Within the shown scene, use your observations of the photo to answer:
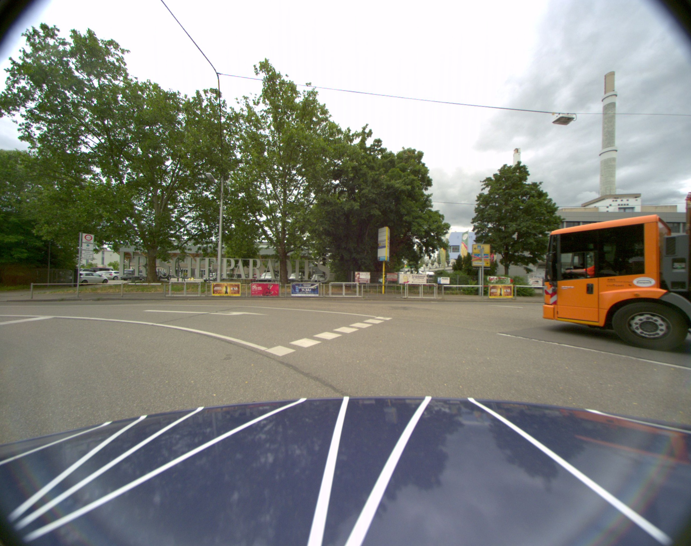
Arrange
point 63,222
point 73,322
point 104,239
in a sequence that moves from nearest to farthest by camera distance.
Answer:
point 73,322, point 63,222, point 104,239

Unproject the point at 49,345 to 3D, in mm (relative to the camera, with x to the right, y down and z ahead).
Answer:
(-6615, 1552, 5396)

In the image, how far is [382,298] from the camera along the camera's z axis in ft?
54.5

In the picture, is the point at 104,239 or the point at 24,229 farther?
the point at 24,229

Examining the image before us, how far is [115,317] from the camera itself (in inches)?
334

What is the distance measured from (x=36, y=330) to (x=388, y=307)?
11690 millimetres

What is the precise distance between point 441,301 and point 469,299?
10.2 ft

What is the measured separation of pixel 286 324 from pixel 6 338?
6.58 meters

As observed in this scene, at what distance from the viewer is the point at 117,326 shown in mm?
7167

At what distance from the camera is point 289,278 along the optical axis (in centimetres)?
2406

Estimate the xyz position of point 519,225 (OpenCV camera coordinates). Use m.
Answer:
(14.35, -4.16, 20.18)

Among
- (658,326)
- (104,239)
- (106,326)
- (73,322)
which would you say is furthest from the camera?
(104,239)

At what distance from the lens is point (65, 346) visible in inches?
208

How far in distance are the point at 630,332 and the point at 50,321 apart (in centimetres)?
1605

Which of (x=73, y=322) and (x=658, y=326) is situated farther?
(x=73, y=322)

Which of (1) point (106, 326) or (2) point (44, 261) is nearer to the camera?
(1) point (106, 326)

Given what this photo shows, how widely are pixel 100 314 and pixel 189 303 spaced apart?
16.1 feet

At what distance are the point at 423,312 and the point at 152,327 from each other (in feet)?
31.2

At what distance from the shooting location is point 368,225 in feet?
73.3

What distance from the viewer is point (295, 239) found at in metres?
18.4

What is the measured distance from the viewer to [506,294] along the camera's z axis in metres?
15.8

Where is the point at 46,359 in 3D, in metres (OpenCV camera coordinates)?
(-5.64, 1.58, 4.55)

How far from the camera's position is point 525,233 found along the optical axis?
18860 mm
